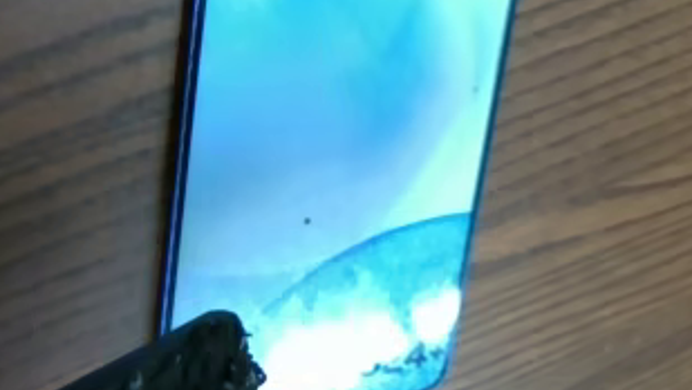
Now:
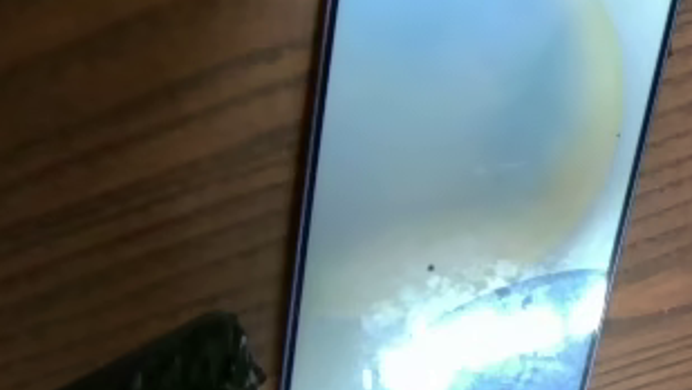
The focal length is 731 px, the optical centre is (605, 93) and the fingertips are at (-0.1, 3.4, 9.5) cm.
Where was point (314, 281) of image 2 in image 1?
[191, 247]
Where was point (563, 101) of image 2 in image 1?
[423, 62]
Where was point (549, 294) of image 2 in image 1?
[418, 241]
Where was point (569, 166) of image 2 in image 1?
[432, 121]
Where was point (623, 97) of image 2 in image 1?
[478, 55]
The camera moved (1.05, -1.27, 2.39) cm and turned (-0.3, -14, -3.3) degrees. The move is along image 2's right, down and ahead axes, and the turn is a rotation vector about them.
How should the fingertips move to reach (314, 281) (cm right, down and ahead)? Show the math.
Match in image 1: (191, 247)
Lens distortion: small
Corrected for the turn = (191, 247) rotated by (0.3, 14, 3.3) degrees = (395, 211)
Shift in x = 395 - 314 = 81 px
Pixels from centre = 395 - 605 = -210 px
Depth = (focal length · move right - pixels from centre · move ahead) / shift = (731 · 1.05 - (-210) · 2.39) / 81 = (767.55 - (-501.9)) / 81 = 1269.45 / 81 = 15.7 cm
Right of the camera = (x - centre x) · depth / focal length = (314 - 605) · 15.7 / 731 = -6.2 cm
Down from the camera = (y - centre y) · depth / focal length = (281 - 93) · 15.7 / 731 = 4.0 cm
From the fingertips = (right, down, depth) - fingertips = (-6.2, 4.0, 15.7) - (-0.1, 3.4, 9.5) = (-6.1, 0.6, 6.2) cm
Between the fingers? no
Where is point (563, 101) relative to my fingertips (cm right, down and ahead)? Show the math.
Match in image 1: (423, 62)
Lens distortion: small
Corrected for the turn = (423, 62) rotated by (0.3, 14, 3.3) degrees = (607, 54)
Shift in y = 54 - 101 = -47 px
Pixels from centre = 54 - 93 = -39 px
Depth = (focal length · move down - pixels from centre · move ahead) / shift = (731 · (-1.27) - (-39) · 2.39) / (-47) = (-928.37 - (-93.21)) / (-47) = -835.16 / (-47) = 17.8 cm
Right of the camera = (x - centre x) · depth / focal length = (563 - 605) · 17.8 / 731 = -1.0 cm
Down from the camera = (y - centre y) · depth / focal length = (101 - 93) · 17.8 / 731 = 0.2 cm
From the fingertips = (right, down, depth) - fingertips = (-1.0, 0.2, 17.8) - (-0.1, 3.4, 9.5) = (-0.9, -3.2, 8.3) cm
Between the fingers? no
